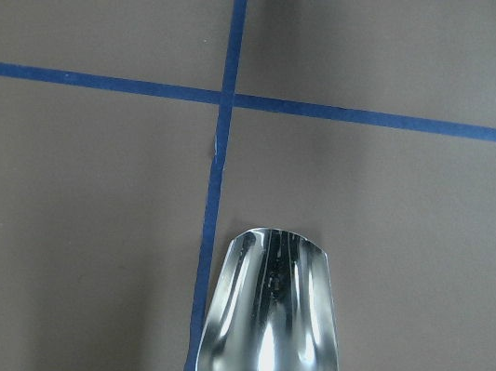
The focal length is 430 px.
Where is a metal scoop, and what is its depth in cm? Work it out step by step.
Position in the image: (268, 345)
Opposite edges: (202, 337), (336, 337)
Span in pixels = 336 - 202 = 134 px
True span ≈ 9.8 cm
Distance = focal length * true span / span in pixels = 430 * 9.8 / 134 = 31.4 cm
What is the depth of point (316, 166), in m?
0.332
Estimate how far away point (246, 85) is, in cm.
33.2
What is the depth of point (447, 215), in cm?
33.4
